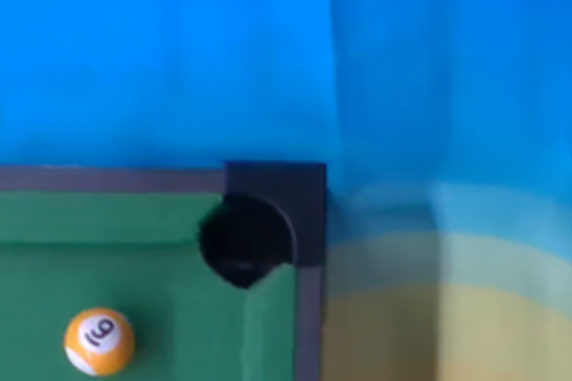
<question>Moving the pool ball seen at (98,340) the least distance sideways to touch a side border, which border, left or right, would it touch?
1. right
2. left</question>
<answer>2</answer>
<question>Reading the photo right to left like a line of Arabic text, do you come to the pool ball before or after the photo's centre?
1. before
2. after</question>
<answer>2</answer>
